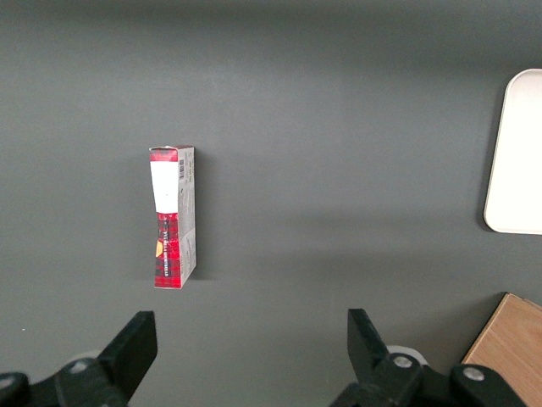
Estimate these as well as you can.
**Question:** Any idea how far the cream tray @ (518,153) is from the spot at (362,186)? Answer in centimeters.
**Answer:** It's about 25.4 centimeters.

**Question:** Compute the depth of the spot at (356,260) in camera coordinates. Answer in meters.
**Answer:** The depth is 0.561 meters.

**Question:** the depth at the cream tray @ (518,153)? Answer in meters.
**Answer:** Around 0.525 meters.

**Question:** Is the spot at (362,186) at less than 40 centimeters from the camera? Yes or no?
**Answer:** No.

